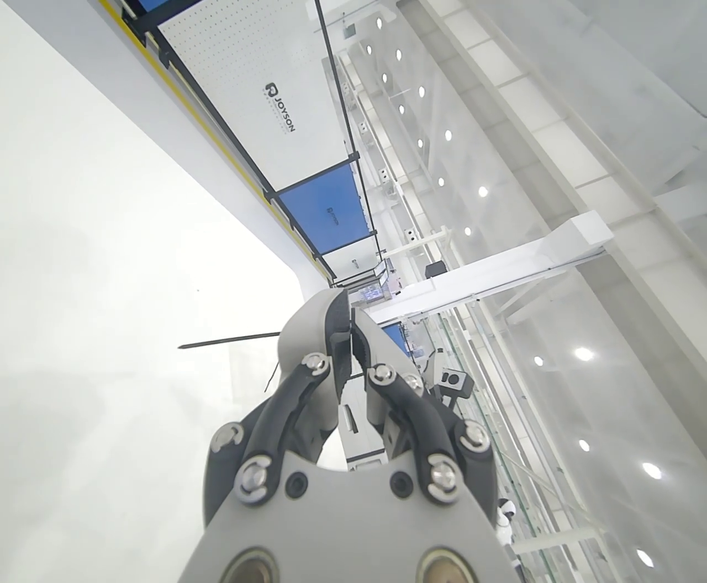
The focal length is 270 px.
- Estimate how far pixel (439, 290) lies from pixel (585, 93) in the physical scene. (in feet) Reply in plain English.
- Around 7.3 feet.
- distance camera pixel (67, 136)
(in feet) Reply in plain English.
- Somewhere near 0.8 feet.
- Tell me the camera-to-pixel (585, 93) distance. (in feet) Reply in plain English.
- I'd say 7.1 feet.
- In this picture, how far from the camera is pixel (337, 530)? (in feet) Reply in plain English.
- Approximately 0.2 feet.
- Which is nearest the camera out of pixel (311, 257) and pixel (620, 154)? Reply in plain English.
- Closer: pixel (620, 154)
